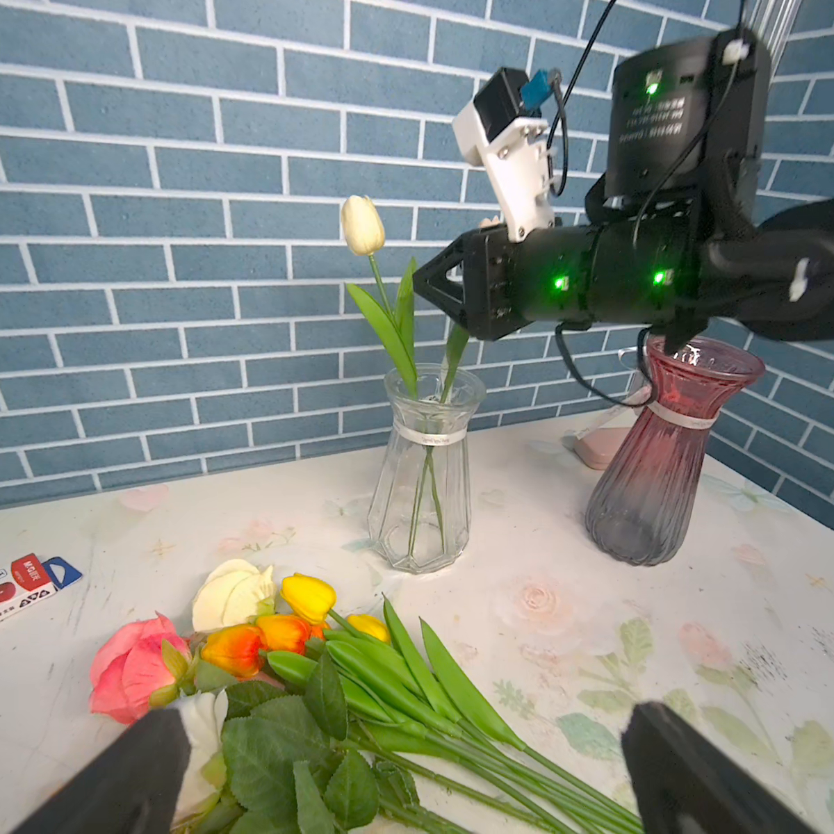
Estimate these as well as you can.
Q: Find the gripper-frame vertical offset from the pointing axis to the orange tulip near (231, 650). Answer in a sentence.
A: Move 18 cm down.
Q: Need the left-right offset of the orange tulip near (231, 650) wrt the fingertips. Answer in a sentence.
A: It's 12 cm to the left.
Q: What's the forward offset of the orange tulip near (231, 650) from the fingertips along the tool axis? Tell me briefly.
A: The orange tulip near (231, 650): 17 cm.
